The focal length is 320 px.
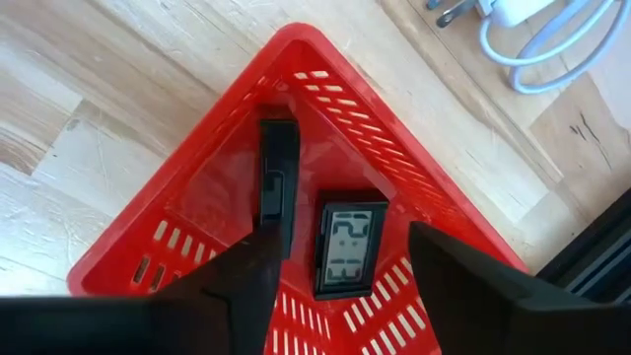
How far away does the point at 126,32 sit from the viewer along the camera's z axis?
0.422 feet

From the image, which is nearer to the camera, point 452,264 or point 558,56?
point 452,264

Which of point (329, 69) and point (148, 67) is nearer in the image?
point (329, 69)

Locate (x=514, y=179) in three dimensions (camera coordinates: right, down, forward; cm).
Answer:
(12.3, 0.0, 19.9)

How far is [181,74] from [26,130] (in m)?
0.069

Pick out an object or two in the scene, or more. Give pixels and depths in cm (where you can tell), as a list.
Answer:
- small black digital clock [347, 248]: 17.1 cm
- red bin [297, 59]

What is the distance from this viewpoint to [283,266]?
0.183 meters

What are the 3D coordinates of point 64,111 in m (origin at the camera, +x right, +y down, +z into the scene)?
(-0.106, -0.029, 0.134)

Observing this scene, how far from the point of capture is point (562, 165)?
0.203 metres

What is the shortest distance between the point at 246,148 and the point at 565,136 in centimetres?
19.0

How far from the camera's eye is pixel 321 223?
0.166m

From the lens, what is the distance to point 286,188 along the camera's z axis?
13.4cm

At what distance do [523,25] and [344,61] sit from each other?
0.117m

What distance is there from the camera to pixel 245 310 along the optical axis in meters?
0.069

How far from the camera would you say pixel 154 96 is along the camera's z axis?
13.9 cm

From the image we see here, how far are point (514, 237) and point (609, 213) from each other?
7.2 cm

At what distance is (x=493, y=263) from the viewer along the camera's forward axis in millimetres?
74

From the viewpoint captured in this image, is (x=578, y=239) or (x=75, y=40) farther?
(x=578, y=239)
